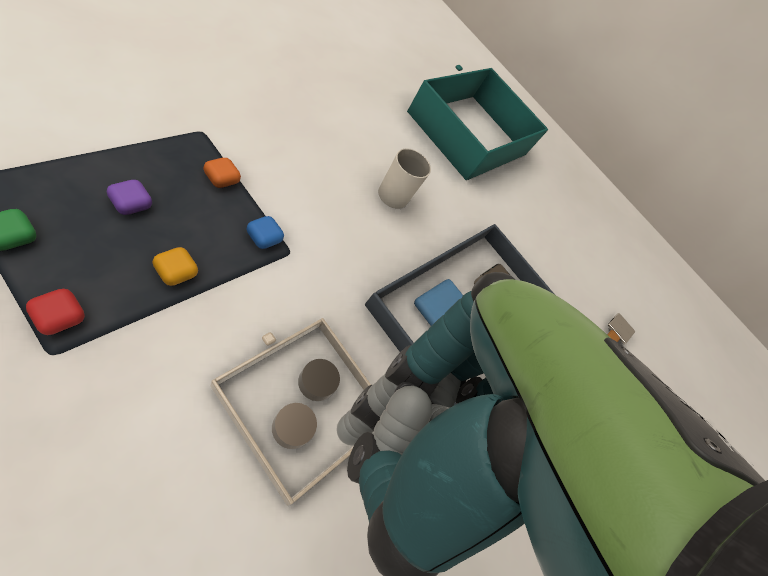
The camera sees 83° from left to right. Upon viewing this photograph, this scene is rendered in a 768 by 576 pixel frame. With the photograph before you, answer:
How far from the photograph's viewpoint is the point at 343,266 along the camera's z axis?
45.8 cm

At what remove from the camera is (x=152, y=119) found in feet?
1.482

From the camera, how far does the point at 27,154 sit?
381 mm

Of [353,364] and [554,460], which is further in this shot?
[353,364]

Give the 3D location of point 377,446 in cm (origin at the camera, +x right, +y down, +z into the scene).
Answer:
(-0.2, 5.3, 14.6)

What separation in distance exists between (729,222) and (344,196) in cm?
74.9

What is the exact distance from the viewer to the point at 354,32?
0.688m

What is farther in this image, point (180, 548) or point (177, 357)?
point (177, 357)

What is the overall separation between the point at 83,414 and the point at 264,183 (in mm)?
274

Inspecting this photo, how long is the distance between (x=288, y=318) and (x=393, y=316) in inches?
3.95

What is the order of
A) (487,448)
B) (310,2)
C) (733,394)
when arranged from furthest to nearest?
(310,2) → (733,394) → (487,448)

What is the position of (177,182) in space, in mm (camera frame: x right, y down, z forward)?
(-202, -103, 423)

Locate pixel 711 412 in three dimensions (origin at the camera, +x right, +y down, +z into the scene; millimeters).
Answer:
(443, 169, 585)

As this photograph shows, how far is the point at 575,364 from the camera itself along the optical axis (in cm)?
9.2

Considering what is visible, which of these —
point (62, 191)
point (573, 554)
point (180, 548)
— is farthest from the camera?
point (62, 191)

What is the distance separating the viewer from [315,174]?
506mm

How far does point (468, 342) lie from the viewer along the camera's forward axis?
0.478 feet

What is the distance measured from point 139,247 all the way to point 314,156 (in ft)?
0.751

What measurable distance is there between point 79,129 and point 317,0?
1.486 ft

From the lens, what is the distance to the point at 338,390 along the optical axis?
0.390 m

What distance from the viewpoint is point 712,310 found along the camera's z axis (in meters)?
0.714

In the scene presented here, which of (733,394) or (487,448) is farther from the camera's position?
(733,394)

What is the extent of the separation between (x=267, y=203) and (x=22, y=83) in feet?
0.817
